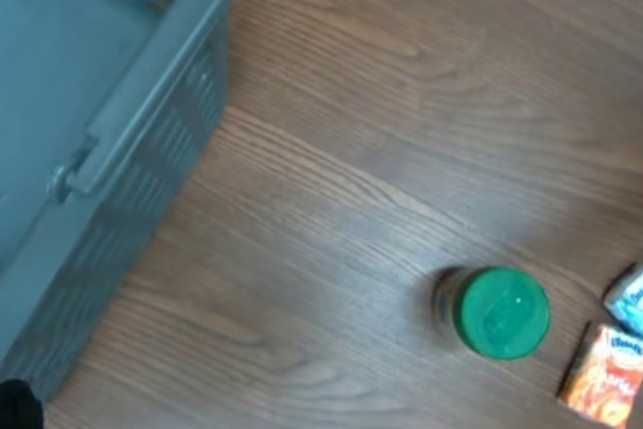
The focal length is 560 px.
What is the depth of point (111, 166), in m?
0.22
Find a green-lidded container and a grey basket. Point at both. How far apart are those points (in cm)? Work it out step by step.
Green-lidded container: at (491, 313), depth ≈ 39.5 cm
Grey basket: at (7, 40), depth ≈ 47.1 cm
Difference in the image plane ≈ 44.4 cm
Depth difference = 47.1 - 39.5 = 7.6 cm
Straight-line distance = sqrt(difference in the image plane^2 + depth difference^2) = sqrt(44.4^2 + 7.6^2) = 45.0 cm
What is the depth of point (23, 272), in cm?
21.6
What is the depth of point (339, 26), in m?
0.50
